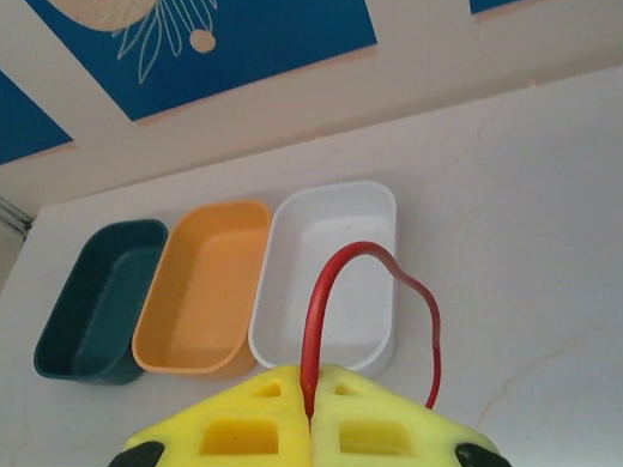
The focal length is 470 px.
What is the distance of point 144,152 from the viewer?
823 mm

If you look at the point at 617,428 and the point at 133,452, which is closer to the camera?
the point at 133,452

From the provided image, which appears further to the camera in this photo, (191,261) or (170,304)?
(191,261)

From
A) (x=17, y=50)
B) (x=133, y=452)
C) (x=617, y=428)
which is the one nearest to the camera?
(x=133, y=452)

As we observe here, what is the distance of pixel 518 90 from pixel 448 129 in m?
0.114

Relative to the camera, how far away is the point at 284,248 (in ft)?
2.046

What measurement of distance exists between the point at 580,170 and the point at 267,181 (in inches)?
17.23

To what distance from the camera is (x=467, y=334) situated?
510 millimetres

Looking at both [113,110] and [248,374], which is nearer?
[248,374]

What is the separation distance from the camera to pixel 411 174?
0.658m

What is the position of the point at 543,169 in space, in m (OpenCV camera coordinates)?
(0.289, -0.080, 0.587)

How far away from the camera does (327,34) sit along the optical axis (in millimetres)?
629

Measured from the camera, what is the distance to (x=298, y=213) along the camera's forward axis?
2.104ft

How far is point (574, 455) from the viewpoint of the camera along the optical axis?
419 millimetres

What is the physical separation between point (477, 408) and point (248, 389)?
44.8 cm

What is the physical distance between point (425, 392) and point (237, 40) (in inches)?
19.95

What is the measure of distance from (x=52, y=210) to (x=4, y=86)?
29.8 cm

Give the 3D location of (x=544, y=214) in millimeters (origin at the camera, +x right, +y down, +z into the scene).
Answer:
(273, -22, 553)

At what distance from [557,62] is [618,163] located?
18.5 centimetres

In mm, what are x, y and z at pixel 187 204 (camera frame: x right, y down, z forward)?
(-212, -50, 798)

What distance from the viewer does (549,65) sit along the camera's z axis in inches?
25.88

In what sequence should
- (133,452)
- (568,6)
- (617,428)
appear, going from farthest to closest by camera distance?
(568,6) → (617,428) → (133,452)

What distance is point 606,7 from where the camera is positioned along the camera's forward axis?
0.589 metres
